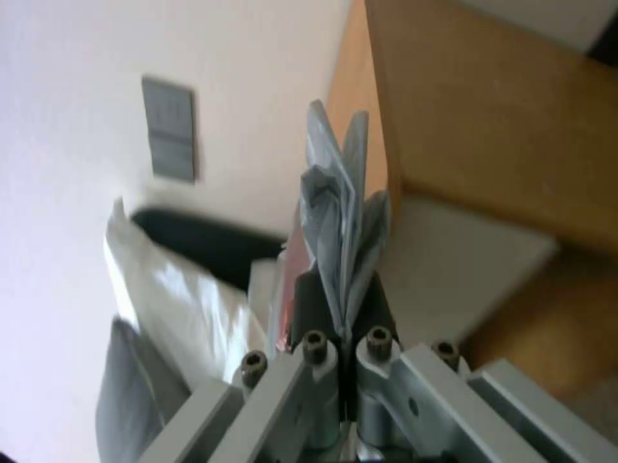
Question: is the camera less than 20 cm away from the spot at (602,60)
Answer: no

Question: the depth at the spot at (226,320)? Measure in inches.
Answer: Its depth is about 25.6 in.

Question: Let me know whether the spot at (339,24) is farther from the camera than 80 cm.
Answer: no

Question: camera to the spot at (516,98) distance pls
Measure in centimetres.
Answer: Close to 34.4 cm.

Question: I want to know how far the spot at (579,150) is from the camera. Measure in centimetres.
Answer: Close to 32.3 cm.

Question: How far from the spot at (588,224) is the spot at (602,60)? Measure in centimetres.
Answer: approx 38.9 cm

